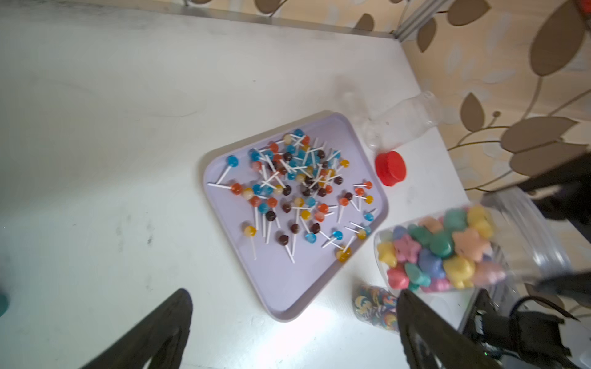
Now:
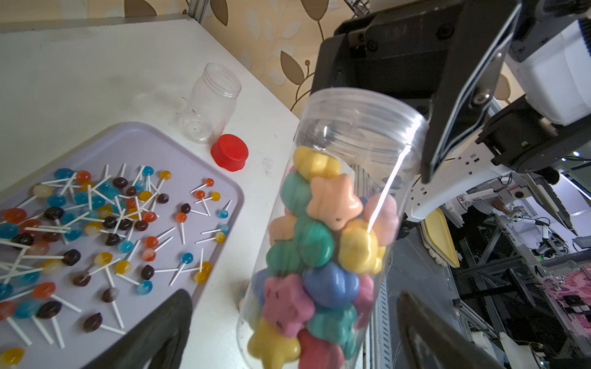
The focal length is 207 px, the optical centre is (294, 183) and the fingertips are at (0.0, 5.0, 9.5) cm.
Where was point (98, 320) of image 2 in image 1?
[287, 241]
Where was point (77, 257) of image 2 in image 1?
[289, 192]
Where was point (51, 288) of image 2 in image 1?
[275, 203]
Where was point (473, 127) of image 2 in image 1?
out of view
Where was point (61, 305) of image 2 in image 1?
[275, 217]
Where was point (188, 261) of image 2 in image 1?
[338, 238]
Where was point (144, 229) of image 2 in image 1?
[322, 196]
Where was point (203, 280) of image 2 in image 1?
[342, 260]
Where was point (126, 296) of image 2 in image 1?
[300, 236]
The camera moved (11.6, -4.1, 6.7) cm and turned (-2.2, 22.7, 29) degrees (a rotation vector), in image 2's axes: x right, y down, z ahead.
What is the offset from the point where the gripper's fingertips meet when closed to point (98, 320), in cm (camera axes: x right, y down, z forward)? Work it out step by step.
In image 1: (287, 241)
Lens distortion: small
With the camera's turn undone = (287, 241) rotated by (2.2, -22.7, -29) degrees = (234, 253)
Shift in x = 234 - 98 = 136 px
Pixels from centre = 234 - 294 = -60 px
Depth = (focal length · move right - pixels from centre · move ahead) / shift = (207 · 11.6 - (-60) · 6.7) / 136 = (2401.2 - (-402)) / 136 = 2803.2 / 136 = 20.6 cm
Right of the camera ≈ -19.7 cm
Down from the camera ≈ 12.9 cm
Offset = (right, down, depth) - fingertips = (-19.7, 12.9, 20.6) - (0.0, 5.0, 9.5) = (-19.7, 7.9, 11.1) cm
Between the fingers? no
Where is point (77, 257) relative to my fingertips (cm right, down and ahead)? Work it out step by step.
In image 1: (289, 192)
Lens distortion: small
With the camera's turn undone = (289, 192) rotated by (2.2, -22.7, -29) degrees = (209, 208)
Shift in x = 209 - 77 = 132 px
Pixels from centre = 209 - 294 = -85 px
Depth = (focal length · move right - pixels from centre · move ahead) / shift = (207 · 11.6 - (-85) · 6.7) / 132 = (2401.2 - (-569.5)) / 132 = 2970.7 / 132 = 22.5 cm
Right of the camera ≈ -23.8 cm
Down from the camera ≈ 7.6 cm
Offset = (right, down, depth) - fingertips = (-23.8, 7.6, 22.5) - (0.0, 5.0, 9.5) = (-23.8, 2.6, 13.0) cm
Between the fingers? no
